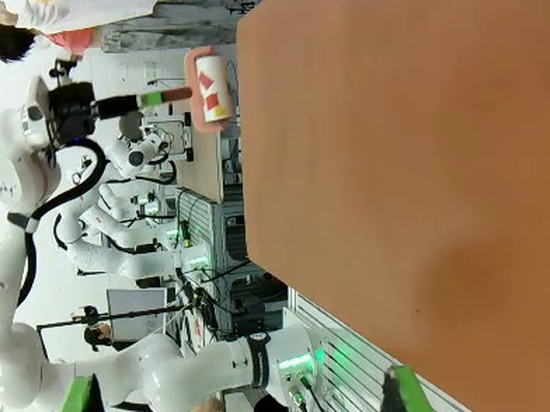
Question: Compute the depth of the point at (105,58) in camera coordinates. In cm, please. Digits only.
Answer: 339.4

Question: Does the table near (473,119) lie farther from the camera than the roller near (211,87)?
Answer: No

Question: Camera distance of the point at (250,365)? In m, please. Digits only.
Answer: 1.048

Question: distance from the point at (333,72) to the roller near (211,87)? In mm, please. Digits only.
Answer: 211

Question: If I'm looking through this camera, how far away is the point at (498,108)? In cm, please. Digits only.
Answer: 47.3

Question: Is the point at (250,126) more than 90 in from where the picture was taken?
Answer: No

